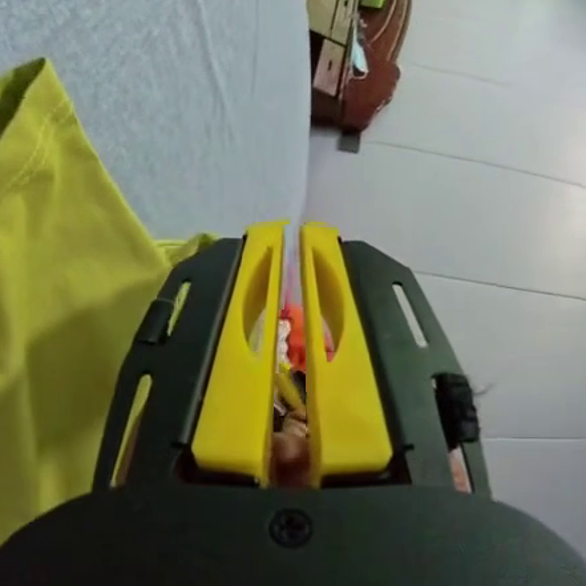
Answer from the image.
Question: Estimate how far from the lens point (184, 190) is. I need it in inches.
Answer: Estimated at 10.0 in.

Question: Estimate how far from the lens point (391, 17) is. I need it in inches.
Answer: Estimated at 62.6 in.

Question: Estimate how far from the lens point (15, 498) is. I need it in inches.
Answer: Estimated at 4.4 in.

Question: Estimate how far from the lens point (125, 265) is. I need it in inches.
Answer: Estimated at 6.1 in.

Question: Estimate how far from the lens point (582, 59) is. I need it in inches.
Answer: Estimated at 61.2 in.

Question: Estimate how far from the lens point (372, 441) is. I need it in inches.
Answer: Estimated at 2.7 in.

